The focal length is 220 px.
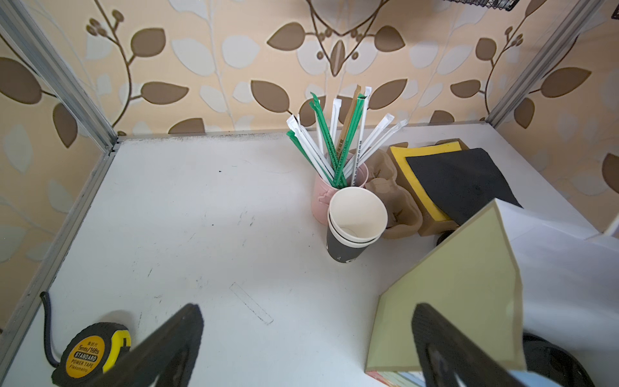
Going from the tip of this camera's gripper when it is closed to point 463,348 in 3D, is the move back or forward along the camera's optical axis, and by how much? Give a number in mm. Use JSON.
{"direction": "back", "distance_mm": 27}

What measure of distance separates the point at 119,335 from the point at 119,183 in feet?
1.022

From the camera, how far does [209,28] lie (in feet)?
1.453

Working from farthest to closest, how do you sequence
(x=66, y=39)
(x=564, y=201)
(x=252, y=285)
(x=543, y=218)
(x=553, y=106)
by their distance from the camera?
(x=553, y=106), (x=564, y=201), (x=66, y=39), (x=252, y=285), (x=543, y=218)

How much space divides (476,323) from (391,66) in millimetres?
586

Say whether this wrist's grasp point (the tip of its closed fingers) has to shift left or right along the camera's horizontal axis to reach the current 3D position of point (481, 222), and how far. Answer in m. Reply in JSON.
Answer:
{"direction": "right", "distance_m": 0.143}

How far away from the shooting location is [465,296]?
16.6 cm

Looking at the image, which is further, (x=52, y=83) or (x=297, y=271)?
(x=52, y=83)

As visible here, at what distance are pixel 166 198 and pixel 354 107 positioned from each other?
16.43 inches

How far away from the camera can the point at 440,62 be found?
582mm

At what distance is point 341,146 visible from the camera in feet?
1.253

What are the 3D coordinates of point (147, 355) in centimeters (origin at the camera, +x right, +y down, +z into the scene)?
(-4.8, 4.5, 6.5)

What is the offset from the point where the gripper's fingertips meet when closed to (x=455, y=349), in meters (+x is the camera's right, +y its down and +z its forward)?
(0.047, -0.005, -0.026)

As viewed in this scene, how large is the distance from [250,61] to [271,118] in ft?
0.483

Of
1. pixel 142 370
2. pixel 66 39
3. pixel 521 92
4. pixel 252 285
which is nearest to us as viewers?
pixel 142 370

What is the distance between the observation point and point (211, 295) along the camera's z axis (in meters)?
0.356

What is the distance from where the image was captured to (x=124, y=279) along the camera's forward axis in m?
0.361

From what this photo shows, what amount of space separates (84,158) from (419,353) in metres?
0.734

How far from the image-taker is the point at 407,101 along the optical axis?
0.653 meters

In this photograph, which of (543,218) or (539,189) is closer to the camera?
(543,218)

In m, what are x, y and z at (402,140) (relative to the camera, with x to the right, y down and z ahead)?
(0.275, -0.145, 0.633)

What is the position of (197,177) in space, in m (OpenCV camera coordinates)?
(-0.258, -0.034, 0.497)

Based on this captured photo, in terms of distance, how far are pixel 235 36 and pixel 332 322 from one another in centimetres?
55.6

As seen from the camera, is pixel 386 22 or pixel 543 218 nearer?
pixel 543 218

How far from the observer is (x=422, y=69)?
58.6 cm

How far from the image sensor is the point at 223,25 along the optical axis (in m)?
0.443

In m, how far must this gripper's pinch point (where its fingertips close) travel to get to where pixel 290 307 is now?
0.292
